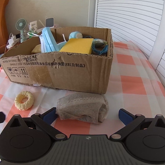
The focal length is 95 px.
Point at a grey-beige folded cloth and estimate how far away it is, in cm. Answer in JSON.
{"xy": [83, 107], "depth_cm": 12.8}
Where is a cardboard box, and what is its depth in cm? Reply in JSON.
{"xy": [61, 71], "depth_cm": 13.8}
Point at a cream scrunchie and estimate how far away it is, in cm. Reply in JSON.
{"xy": [24, 100], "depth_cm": 15.5}
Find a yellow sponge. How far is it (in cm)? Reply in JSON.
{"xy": [77, 45], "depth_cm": 20.5}
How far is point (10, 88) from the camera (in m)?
0.177
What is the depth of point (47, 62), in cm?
12.9
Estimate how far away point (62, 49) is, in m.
0.198
